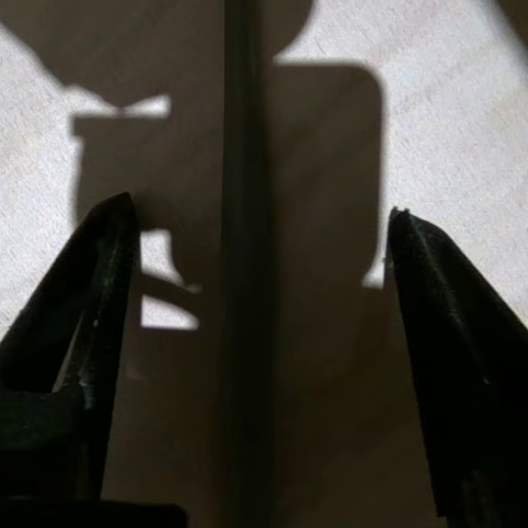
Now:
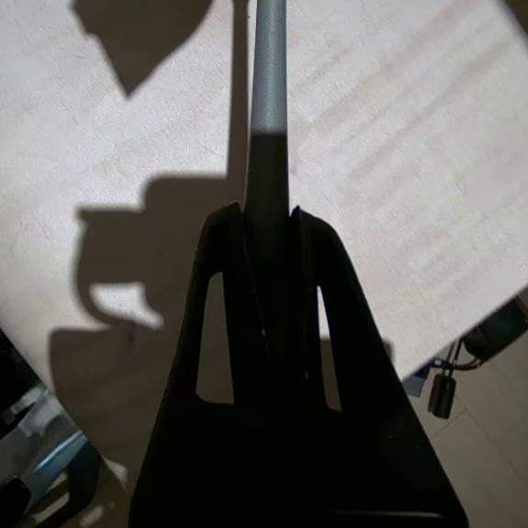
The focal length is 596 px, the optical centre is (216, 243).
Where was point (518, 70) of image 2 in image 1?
out of view
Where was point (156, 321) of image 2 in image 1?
out of view
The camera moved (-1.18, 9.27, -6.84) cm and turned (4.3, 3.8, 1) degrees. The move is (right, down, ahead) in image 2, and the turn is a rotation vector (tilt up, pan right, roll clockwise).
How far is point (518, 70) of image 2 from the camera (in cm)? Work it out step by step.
In image 1: out of view, so can't triangulate
Depth by eye ≈ 20.2 cm
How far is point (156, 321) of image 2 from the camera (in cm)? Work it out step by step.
In image 1: out of view, so can't triangulate
Depth by eye ≈ 19.8 cm
